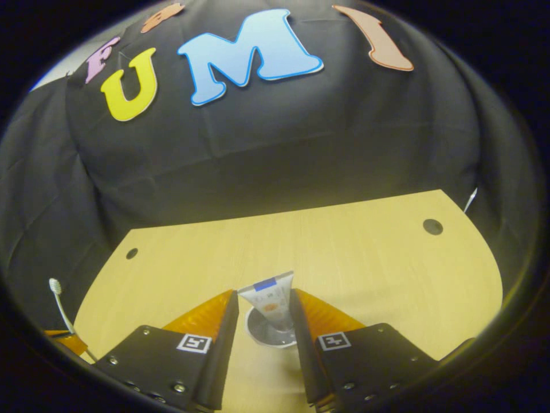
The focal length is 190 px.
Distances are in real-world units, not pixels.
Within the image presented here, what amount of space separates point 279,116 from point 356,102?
179 millimetres

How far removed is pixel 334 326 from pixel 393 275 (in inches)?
9.88

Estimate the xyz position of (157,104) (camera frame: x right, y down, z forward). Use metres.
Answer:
(-0.324, -0.334, 0.361)

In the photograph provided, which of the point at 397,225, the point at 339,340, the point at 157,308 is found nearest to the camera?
the point at 339,340

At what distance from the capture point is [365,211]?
0.410 meters

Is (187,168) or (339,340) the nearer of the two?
(339,340)

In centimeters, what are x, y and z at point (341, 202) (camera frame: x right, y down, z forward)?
(17.6, -1.3, 46.5)

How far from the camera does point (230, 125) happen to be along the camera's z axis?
38.1 centimetres

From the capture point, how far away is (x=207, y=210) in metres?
0.532

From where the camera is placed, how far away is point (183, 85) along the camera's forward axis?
0.327 m

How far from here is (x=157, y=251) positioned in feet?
1.397

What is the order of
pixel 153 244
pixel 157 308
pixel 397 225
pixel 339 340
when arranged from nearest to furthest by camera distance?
pixel 339 340
pixel 157 308
pixel 397 225
pixel 153 244

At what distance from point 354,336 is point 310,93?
43.1 centimetres

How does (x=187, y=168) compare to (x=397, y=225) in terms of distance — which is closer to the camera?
(x=397, y=225)

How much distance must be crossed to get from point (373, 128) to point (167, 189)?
616mm

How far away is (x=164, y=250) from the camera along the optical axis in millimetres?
425

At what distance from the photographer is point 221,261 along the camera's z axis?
0.367m

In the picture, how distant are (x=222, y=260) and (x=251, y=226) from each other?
0.125 m

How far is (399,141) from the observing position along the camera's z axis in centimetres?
35.6

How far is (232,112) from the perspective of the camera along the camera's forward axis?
362 mm

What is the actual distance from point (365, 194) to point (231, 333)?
463 mm

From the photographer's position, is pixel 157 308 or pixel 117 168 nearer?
pixel 157 308

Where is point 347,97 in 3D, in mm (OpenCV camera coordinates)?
(163, -270, 314)
